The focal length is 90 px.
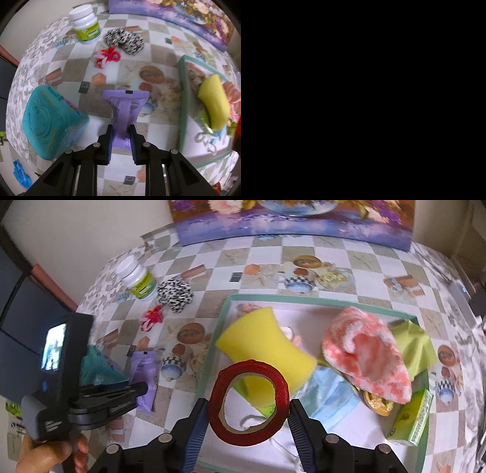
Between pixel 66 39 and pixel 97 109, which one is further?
pixel 66 39

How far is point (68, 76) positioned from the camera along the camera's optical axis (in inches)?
7.01

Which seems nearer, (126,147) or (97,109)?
(126,147)

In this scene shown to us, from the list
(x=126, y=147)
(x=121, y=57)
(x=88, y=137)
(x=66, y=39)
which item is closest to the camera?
(x=126, y=147)

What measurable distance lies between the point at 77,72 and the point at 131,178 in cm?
24.4

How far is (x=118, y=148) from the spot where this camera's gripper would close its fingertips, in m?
0.046

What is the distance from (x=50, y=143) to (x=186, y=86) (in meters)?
0.214

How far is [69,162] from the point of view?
0.176ft

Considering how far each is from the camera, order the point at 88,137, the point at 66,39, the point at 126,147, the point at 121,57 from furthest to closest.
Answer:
the point at 66,39 → the point at 121,57 → the point at 88,137 → the point at 126,147

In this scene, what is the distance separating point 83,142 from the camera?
15.2cm

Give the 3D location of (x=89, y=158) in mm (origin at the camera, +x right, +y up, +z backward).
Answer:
(-24, -44, -60)

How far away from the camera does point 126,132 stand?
121 mm

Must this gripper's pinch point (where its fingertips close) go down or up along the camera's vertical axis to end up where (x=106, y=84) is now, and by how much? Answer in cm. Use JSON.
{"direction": "up", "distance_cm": 7.1}

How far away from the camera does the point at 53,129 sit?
72mm

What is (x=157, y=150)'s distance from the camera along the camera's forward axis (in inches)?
2.71

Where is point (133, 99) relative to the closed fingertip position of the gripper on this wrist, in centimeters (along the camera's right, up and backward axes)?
(1.5, 3.9, 2.9)

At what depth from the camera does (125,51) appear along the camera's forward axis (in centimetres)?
18.1

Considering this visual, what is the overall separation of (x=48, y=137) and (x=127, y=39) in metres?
0.206

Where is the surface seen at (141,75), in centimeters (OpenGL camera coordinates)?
(4.2, 5.4, -16.9)

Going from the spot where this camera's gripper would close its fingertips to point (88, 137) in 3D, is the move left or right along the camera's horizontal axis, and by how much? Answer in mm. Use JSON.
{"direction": "left", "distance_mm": 56}

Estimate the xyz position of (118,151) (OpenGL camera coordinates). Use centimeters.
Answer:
(-0.4, -8.5, -14.6)

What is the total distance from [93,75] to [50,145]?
0.484ft

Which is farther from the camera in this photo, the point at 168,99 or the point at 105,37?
the point at 105,37

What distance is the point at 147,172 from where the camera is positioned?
2.04 inches

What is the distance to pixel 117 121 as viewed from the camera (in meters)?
0.118

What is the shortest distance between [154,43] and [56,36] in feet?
1.160

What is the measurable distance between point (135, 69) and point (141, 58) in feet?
0.104
